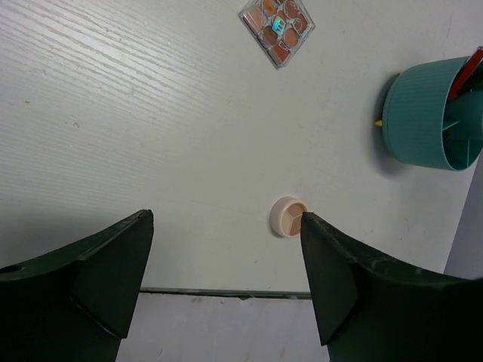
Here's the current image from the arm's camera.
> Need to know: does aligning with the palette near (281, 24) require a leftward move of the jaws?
No.
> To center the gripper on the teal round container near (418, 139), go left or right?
Right.
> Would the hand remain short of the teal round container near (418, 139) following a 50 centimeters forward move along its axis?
No.
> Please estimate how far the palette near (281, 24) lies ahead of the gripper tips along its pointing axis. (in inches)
9.7 inches.
